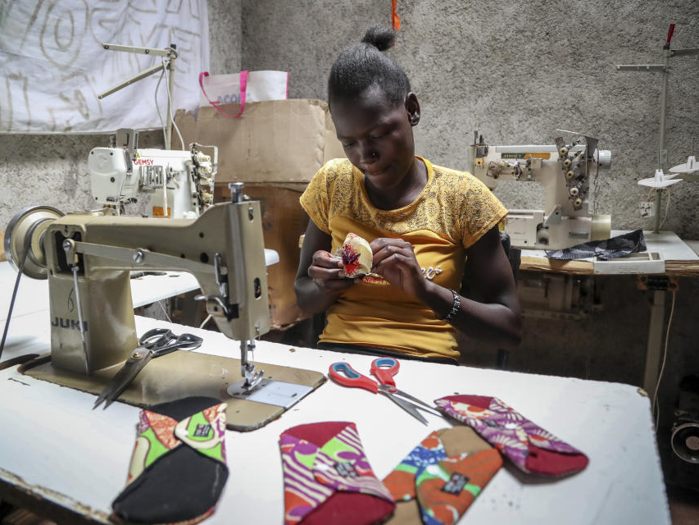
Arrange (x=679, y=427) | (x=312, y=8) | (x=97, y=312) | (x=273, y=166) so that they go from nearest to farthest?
(x=97, y=312) → (x=679, y=427) → (x=273, y=166) → (x=312, y=8)

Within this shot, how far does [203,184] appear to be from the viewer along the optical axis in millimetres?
2386

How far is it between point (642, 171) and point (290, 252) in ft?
6.67

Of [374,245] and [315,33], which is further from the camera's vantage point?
[315,33]

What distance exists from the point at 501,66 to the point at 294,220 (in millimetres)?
1520

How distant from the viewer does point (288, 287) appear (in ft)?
10.00

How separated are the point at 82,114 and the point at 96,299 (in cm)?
190

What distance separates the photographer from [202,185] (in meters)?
2.41

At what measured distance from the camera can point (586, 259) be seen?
206 centimetres

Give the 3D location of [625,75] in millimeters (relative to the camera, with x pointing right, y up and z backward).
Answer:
(1476, 997, -2643)

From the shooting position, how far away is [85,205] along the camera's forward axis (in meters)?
2.67

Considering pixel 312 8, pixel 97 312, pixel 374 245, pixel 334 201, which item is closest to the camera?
pixel 97 312

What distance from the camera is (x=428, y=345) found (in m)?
1.36

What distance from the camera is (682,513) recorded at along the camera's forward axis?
213 cm

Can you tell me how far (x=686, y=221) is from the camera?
8.68 feet

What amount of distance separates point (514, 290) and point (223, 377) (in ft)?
2.94

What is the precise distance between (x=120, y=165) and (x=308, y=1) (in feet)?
6.95

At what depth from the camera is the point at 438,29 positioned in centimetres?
301

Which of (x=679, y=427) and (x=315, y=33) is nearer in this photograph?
(x=679, y=427)

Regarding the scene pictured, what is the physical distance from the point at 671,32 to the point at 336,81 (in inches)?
70.6

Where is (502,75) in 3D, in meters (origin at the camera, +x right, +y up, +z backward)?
(0.90, 1.10, -2.89)

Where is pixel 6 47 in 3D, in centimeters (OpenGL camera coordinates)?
(-153, 96, -215)
